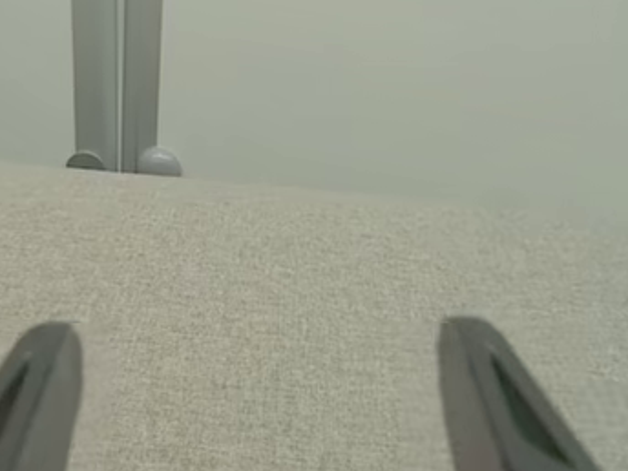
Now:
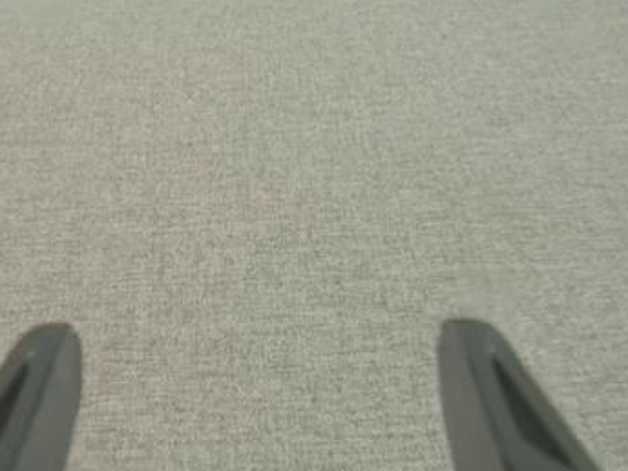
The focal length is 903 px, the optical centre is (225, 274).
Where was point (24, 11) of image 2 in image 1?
[78, 209]
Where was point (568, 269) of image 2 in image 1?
out of view
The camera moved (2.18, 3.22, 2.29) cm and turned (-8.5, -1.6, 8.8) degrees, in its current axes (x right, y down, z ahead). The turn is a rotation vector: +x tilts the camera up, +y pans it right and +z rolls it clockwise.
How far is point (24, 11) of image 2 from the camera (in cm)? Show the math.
Same point in image 1: (78, 209)
Lens distortion: small
Without the rotation = (78, 209) rotated by (8.5, 1.6, -8.8) degrees = (82, 95)
Disparity in y = 95 - 11 = 84 px
Pixels from centre = 95 - 274 = -179 px
Depth = (focal length * move down - pixels from centre * move ahead) / disparity = (903 * 3.22 - (-179) * 2.29) / 84 = (2907.66 - (-409.91)) / 84 = 3317.57 / 84 = 39.5 cm
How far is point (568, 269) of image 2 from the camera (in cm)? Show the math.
Same point in image 1: out of view, so can't triangulate
Estimated depth ≈ 23.3 cm
